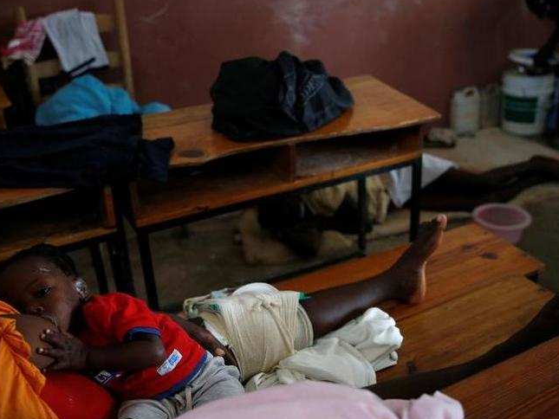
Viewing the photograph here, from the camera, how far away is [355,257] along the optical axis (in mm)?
3405

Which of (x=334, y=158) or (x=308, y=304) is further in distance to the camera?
(x=334, y=158)

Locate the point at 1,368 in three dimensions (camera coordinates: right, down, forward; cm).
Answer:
(-56, 32, 131)

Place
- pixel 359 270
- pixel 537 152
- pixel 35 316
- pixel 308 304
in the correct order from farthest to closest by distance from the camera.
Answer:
pixel 537 152 → pixel 359 270 → pixel 308 304 → pixel 35 316

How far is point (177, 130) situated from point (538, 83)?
3164 mm

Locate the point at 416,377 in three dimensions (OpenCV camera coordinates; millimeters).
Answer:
(347, 427, 1648)

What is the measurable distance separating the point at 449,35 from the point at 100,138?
3.31 metres

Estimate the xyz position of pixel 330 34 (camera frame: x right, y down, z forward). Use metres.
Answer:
(0.35, -1.18, 4.38)

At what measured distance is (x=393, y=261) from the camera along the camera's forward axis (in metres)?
2.48

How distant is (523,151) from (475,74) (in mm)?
765

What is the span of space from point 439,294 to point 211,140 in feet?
3.36

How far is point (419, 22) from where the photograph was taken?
4.66 m

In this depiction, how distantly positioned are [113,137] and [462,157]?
2961 mm

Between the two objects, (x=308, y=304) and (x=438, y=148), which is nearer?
(x=308, y=304)

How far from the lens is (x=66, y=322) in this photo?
160cm

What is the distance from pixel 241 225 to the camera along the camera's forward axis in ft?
12.1

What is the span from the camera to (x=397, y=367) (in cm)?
192

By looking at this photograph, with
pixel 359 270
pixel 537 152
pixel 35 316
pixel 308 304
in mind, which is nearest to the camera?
pixel 35 316

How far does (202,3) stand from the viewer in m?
3.92

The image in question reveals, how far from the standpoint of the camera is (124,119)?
2600mm

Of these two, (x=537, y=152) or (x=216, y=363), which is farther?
(x=537, y=152)

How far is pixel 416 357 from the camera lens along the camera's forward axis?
196cm

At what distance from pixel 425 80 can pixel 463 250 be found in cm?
266
